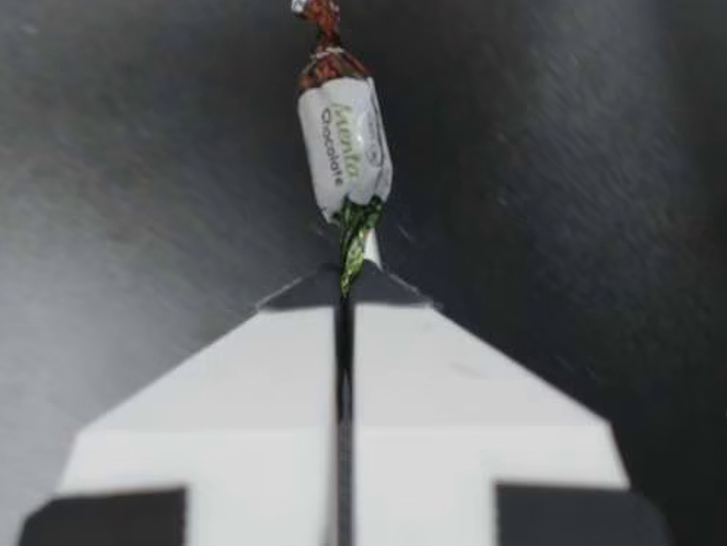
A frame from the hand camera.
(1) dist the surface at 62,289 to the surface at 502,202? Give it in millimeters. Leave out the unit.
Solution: 176
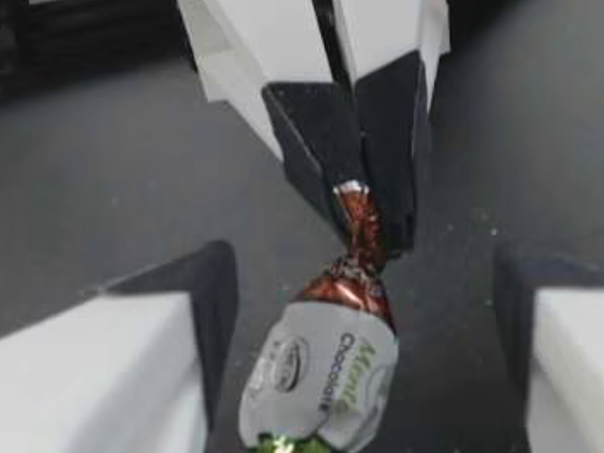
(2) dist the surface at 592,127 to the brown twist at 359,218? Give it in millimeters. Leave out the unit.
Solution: 331
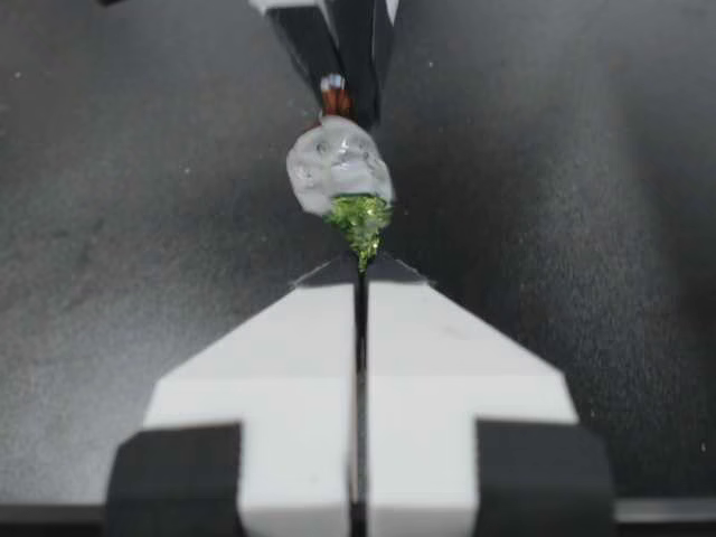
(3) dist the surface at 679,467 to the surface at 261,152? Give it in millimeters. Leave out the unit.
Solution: 283
